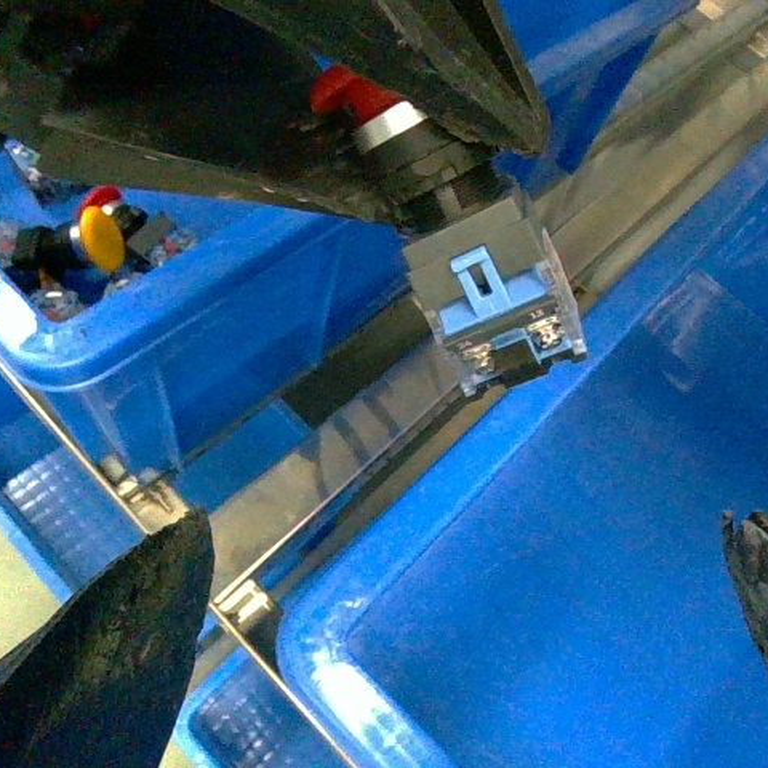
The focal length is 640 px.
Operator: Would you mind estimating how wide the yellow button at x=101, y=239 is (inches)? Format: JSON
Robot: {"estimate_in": 0.9}
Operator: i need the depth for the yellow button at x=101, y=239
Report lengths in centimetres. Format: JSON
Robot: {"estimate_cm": 38.3}
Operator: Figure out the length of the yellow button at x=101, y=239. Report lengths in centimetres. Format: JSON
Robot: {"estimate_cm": 3.9}
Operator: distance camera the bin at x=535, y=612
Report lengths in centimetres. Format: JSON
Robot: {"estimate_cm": 36.5}
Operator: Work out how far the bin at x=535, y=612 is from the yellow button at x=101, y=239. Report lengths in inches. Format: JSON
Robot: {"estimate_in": 13.3}
